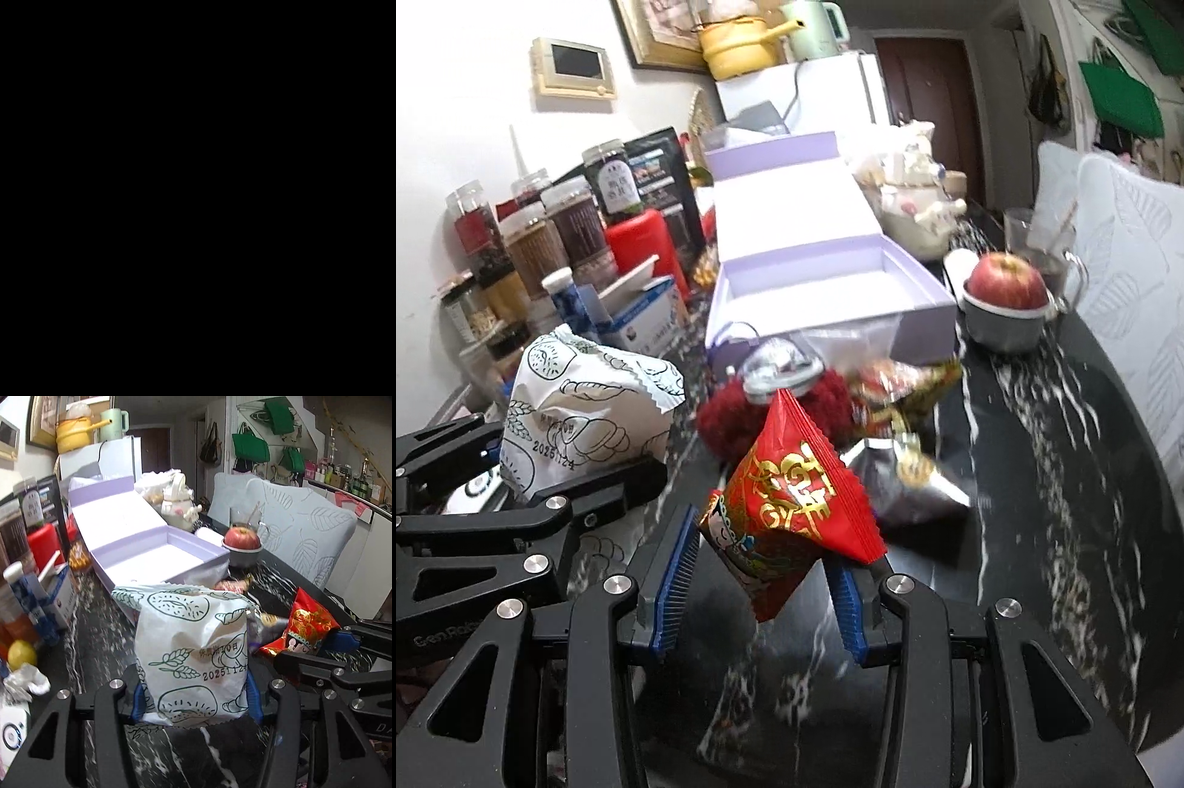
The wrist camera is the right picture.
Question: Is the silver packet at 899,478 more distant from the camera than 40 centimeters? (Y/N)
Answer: N

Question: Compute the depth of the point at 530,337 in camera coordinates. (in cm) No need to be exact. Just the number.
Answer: 35

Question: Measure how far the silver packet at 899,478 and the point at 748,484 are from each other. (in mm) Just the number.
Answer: 123

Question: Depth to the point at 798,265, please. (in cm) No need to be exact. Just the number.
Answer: 48

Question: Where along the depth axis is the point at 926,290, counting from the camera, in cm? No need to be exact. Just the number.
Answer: 36

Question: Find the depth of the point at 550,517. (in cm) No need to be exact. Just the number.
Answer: 9

